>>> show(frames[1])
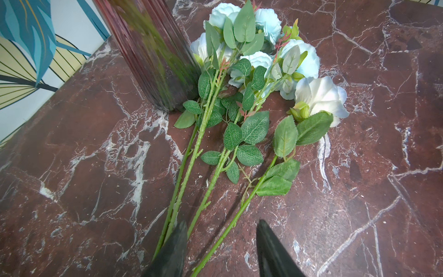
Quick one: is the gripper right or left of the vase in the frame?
Right.
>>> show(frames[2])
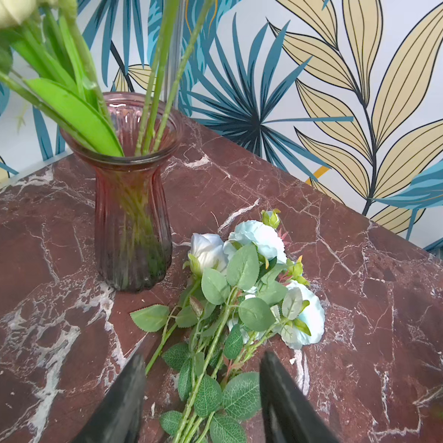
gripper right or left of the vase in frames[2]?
Right.
